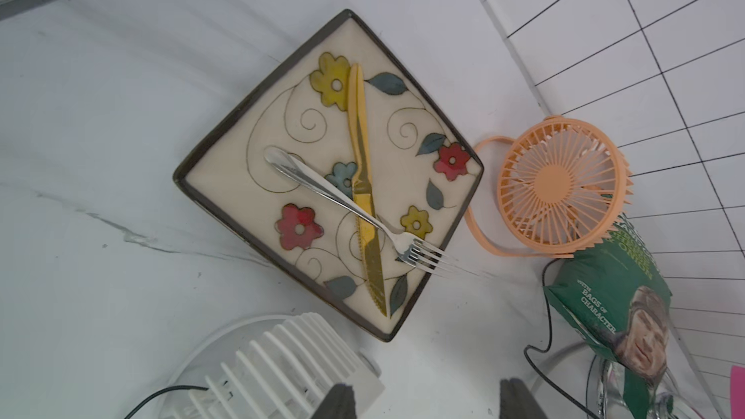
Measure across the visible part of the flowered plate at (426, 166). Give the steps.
True size ≈ 23.1 cm
Edge pixels: (253, 90), (447, 242)
Size in pixels = √((447 − 253)² + (242 − 90)²) = 246 px
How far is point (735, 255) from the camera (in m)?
0.496
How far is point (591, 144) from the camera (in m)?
0.367
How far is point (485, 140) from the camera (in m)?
0.429
